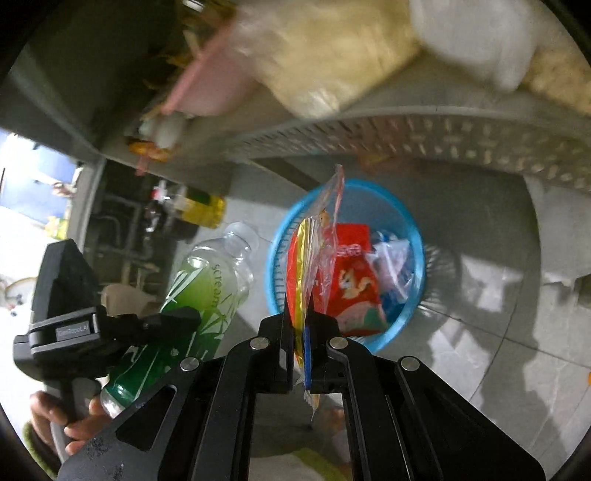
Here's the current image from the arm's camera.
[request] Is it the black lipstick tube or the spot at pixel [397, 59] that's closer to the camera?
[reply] Not in frame.
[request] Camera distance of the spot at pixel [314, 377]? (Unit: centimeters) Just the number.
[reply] 6.6
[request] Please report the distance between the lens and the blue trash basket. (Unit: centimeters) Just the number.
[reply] 22.8
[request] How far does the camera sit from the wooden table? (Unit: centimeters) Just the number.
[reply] Not found.
